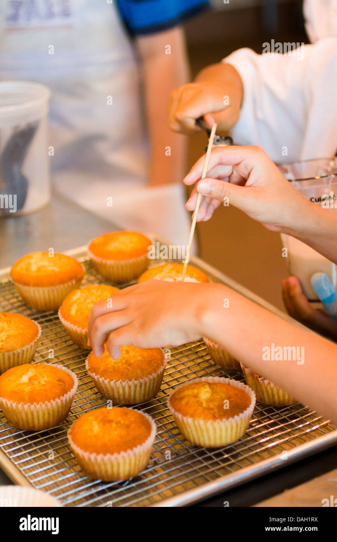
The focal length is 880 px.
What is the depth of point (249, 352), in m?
0.69
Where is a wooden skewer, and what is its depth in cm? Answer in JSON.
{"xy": [198, 199], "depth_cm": 76.1}
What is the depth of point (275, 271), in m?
1.07
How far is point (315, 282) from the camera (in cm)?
92.8
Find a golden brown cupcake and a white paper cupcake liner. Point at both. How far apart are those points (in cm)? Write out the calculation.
Golden brown cupcake: at (112, 442), depth ≈ 71.2 cm
White paper cupcake liner: at (213, 427), depth ≈ 72.4 cm
Gap across the image ≈ 8.3 cm
Depth gap = 72.4 − 71.2 = 1.2 cm
Total distance = √(gap across the image² + depth gap²) = √(8.3² + 1.2²) = 8.4 cm
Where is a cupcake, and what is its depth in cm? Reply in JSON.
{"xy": [211, 410], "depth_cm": 74.4}
